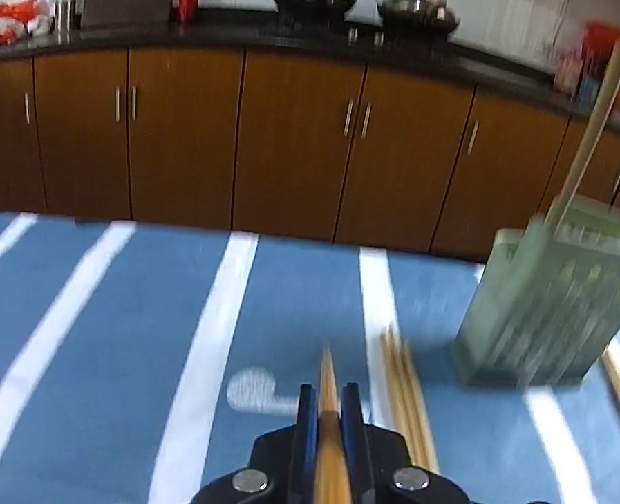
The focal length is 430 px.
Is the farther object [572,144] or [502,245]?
[572,144]

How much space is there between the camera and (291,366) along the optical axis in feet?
0.980

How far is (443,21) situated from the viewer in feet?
4.409

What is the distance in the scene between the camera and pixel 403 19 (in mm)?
1365

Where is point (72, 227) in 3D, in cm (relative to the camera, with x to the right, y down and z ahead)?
(-25.6, -3.1, 40.7)

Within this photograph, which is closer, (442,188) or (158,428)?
(158,428)

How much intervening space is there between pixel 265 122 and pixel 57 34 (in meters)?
1.055

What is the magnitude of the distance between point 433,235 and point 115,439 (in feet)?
4.971

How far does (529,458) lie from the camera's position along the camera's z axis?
244 mm

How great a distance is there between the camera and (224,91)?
1280 mm

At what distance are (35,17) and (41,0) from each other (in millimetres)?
88

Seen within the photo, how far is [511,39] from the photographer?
5.547ft

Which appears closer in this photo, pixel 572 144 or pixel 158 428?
pixel 158 428

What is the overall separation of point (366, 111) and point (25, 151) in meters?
1.253

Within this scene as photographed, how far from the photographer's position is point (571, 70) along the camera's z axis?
1.650 m

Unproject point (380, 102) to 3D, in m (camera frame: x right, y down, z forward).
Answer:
(0.225, -0.493, 1.323)

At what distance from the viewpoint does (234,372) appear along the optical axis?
28.5 centimetres
